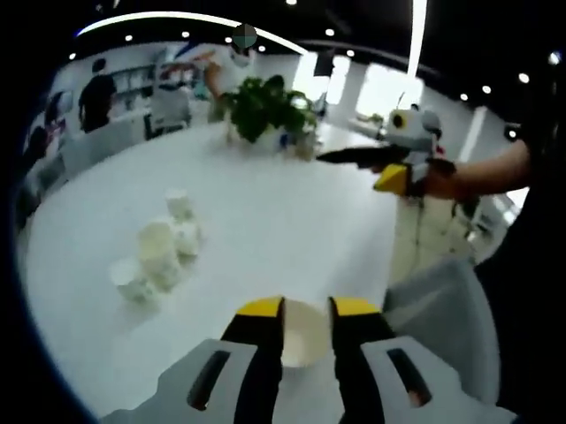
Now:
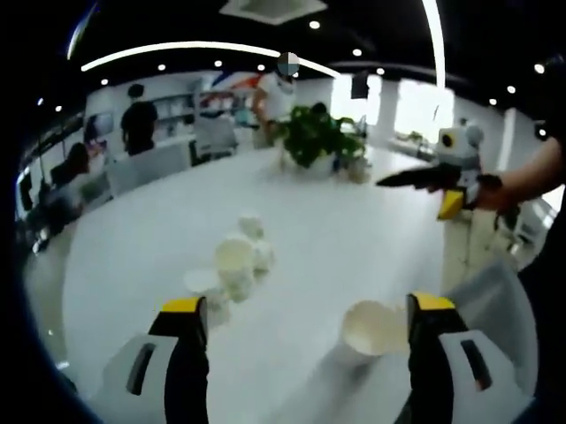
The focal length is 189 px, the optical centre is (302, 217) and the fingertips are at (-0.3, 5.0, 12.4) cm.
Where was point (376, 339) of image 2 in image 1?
[303, 345]
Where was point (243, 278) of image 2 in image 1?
[166, 266]
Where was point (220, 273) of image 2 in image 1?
[142, 261]
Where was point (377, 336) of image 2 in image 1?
[304, 341]
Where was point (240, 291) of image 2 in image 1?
[165, 279]
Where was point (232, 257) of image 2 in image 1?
[153, 243]
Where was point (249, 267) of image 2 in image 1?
[172, 253]
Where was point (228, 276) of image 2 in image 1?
[150, 264]
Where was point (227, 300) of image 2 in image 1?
[151, 291]
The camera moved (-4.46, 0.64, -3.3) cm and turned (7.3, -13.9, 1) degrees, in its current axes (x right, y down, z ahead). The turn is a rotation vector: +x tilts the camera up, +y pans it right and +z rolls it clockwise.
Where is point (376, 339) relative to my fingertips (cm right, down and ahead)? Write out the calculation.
In image 1: (303, 345)
Lens distortion: too large to triangulate
Depth by eye ≈ 15.7 cm
Right of the camera ≈ 7.7 cm
Down from the camera ≈ 12.9 cm
From the fingertips = (right, down, depth) - fingertips = (7.7, 12.9, 15.7) - (-0.3, 5.0, 12.4) = (8.0, 7.9, 3.3) cm
Between the fingers? no
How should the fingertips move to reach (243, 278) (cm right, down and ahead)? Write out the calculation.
In image 1: (166, 266)
Lens distortion: too large to triangulate
Depth by eye ≈ 27.0 cm
Right of the camera ≈ -9.1 cm
Down from the camera ≈ 9.5 cm
From the fingertips = (right, down, depth) - fingertips = (-9.1, 9.5, 27.0) - (-0.3, 5.0, 12.4) = (-8.8, 4.5, 14.6) cm
Between the fingers? no
